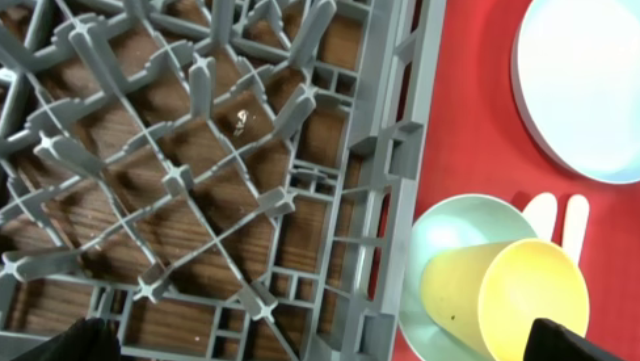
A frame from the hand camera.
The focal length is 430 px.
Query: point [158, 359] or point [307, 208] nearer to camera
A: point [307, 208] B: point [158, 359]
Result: B
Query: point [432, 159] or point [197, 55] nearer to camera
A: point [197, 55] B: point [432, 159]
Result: A
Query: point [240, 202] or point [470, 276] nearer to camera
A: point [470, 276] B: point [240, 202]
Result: A
